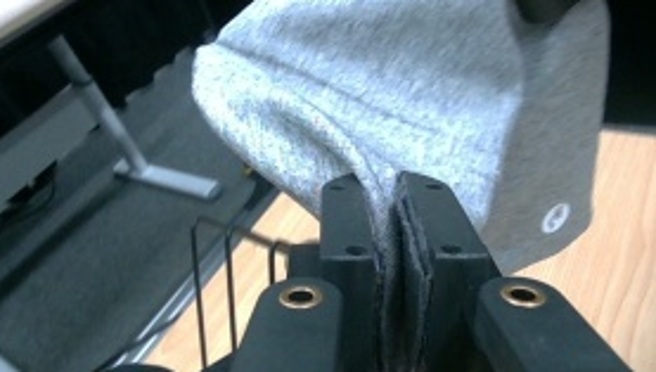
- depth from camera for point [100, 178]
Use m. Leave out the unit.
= 1.92
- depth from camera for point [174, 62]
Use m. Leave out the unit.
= 2.50
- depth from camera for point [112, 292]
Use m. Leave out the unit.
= 1.45
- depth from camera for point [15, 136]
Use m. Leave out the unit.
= 1.51
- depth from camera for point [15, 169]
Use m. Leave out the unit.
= 1.51
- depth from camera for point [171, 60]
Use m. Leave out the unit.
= 2.39
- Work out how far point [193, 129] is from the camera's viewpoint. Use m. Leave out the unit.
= 2.00
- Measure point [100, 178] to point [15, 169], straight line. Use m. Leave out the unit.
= 0.42
